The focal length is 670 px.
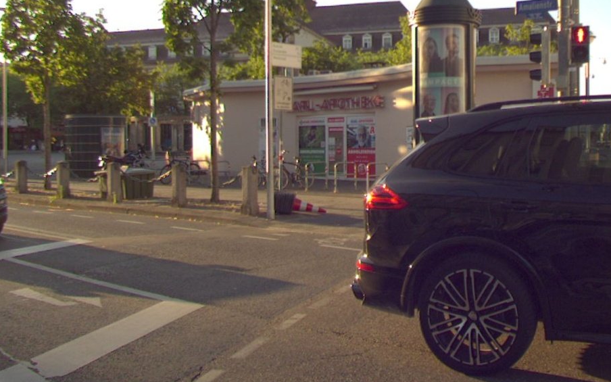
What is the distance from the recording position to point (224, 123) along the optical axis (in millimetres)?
29431

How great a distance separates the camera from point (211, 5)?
16.7 meters

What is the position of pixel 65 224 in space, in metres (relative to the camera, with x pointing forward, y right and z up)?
(14.02, -4.68, -0.62)

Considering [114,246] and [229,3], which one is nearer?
[114,246]

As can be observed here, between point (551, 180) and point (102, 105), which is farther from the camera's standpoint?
point (102, 105)

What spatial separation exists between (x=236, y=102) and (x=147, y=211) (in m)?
13.5

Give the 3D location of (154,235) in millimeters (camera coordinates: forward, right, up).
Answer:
(11730, -2493, -704)

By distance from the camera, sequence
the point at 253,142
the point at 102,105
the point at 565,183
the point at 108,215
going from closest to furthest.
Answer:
the point at 565,183 → the point at 108,215 → the point at 253,142 → the point at 102,105

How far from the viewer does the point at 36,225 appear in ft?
44.6

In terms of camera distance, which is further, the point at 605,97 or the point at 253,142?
the point at 253,142

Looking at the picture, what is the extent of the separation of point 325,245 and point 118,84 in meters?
29.5

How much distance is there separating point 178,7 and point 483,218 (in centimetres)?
1447

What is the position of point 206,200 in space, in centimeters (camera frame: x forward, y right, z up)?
(1801, -253, -22)

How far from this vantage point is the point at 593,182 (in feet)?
12.3

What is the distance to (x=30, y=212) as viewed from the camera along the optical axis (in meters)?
17.4

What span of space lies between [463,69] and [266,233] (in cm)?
591

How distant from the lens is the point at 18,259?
938cm

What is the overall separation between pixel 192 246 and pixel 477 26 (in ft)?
28.0

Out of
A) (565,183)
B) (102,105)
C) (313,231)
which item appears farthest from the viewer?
(102,105)

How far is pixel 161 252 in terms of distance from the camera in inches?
389

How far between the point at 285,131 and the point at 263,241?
17430 millimetres

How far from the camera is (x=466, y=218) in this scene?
4024mm

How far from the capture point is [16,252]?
981 centimetres
